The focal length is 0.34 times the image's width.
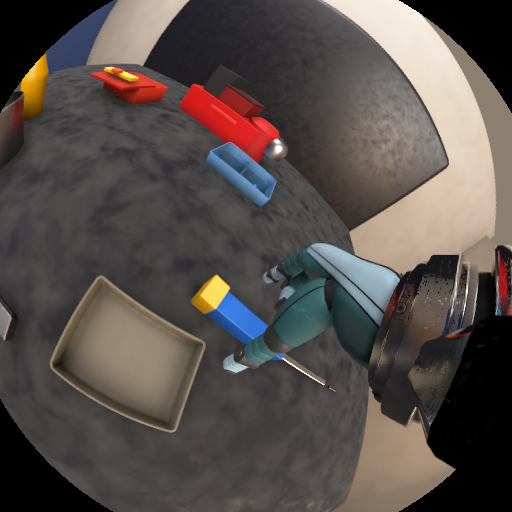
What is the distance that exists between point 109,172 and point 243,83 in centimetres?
45.3

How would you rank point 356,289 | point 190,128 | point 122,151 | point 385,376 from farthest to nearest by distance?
point 190,128
point 122,151
point 356,289
point 385,376

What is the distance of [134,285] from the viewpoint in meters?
0.150

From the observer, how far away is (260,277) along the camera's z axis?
276mm

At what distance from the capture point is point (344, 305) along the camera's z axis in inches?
2.39

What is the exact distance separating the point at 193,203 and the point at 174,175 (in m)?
0.065

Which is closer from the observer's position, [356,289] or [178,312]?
[356,289]

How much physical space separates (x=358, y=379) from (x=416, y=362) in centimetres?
49.8

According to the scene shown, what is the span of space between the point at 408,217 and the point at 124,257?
188.0 cm

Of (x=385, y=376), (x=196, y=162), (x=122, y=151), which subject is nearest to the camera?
(x=385, y=376)

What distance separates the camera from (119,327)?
120mm

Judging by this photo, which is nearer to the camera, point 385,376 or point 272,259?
point 385,376

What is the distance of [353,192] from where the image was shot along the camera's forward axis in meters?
0.941

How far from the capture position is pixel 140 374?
0.365 ft

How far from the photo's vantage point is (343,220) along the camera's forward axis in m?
1.099

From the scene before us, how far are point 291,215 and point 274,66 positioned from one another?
0.868 metres

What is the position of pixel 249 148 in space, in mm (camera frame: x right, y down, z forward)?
(-18, -292, 418)

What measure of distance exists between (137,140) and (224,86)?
29.7 cm

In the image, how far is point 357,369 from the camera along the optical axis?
0.350m

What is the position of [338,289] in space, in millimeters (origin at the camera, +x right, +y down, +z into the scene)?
(34, 14, 67)

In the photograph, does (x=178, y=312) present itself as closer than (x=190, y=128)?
Yes

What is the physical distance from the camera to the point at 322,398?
233 mm

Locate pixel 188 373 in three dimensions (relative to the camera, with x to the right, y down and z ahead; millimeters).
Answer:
(-64, 112, 134)
